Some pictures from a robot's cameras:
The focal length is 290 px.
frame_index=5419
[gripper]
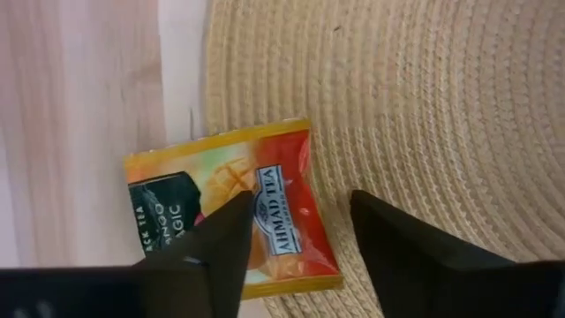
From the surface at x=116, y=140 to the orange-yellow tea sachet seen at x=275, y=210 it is 71 mm.
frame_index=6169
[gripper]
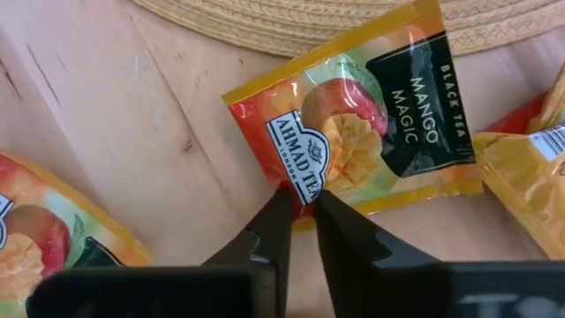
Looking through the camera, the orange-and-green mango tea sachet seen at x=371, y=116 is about 95 mm away.
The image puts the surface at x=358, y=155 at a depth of 99 mm.
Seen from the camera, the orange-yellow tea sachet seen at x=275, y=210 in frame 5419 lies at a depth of 102 mm.
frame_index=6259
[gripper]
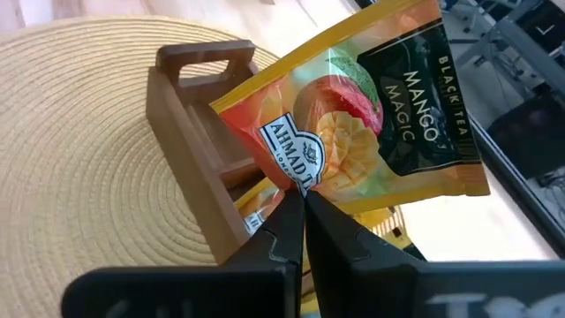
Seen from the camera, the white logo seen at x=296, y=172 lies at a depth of 114 mm.
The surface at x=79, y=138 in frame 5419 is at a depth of 118 mm.
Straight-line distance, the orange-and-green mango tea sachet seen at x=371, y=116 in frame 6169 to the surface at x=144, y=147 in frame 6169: 94 mm.
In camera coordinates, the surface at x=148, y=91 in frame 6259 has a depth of 195 mm.
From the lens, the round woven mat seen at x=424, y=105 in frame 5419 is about 104 mm away.
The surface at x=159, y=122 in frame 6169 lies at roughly 123 mm from the camera.
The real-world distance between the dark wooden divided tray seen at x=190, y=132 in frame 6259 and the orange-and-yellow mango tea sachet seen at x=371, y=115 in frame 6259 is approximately 107 mm.
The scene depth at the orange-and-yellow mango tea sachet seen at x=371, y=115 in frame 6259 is 110 mm.
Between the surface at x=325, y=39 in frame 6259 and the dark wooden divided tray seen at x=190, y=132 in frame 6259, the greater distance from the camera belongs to the dark wooden divided tray seen at x=190, y=132 in frame 6259.
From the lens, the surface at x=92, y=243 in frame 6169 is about 107 mm away.
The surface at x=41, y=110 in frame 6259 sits 187 mm from the camera.
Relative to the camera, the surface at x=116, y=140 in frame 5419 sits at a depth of 116 mm.
